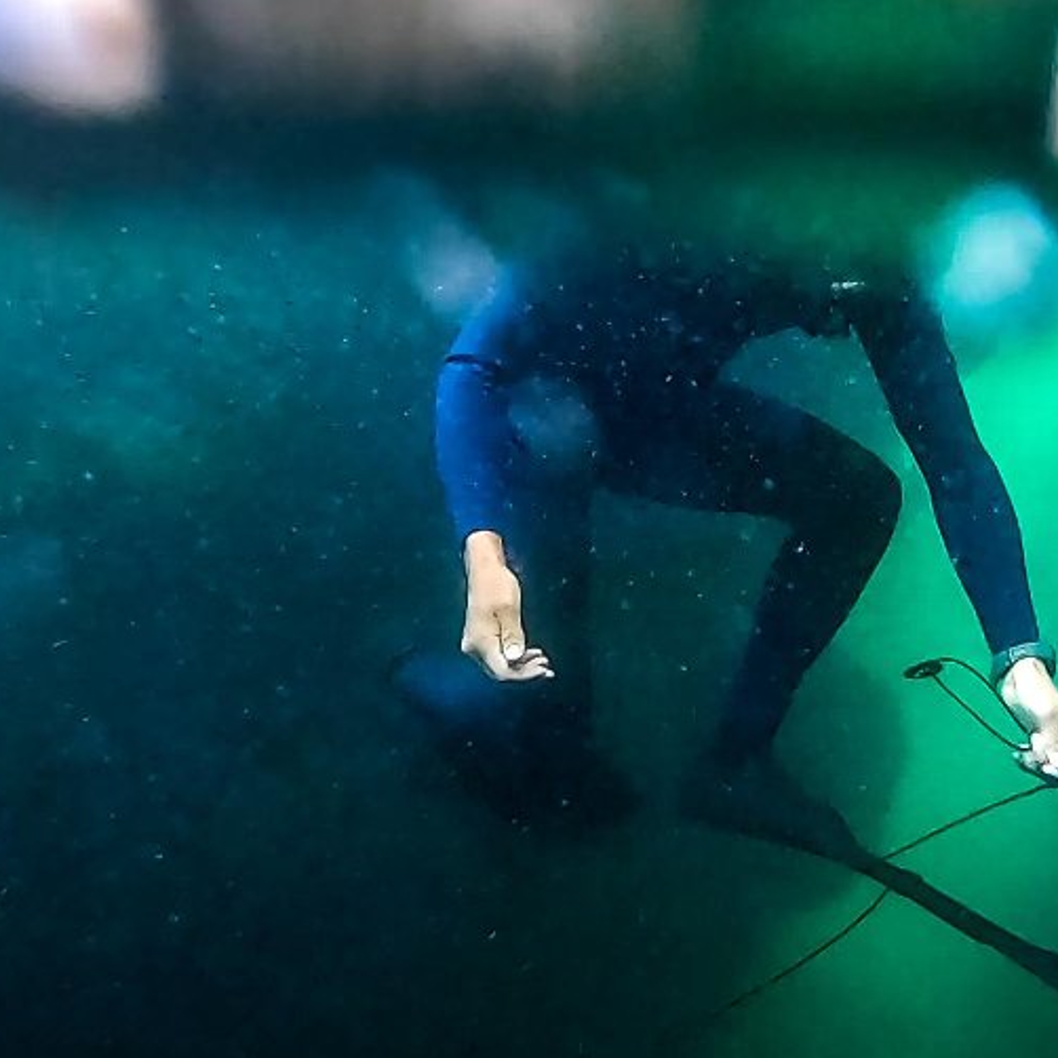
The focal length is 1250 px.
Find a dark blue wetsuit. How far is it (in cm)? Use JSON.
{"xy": [711, 454], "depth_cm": 149.7}
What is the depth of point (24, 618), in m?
1.388
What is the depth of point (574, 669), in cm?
149.9
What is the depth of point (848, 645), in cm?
153.6
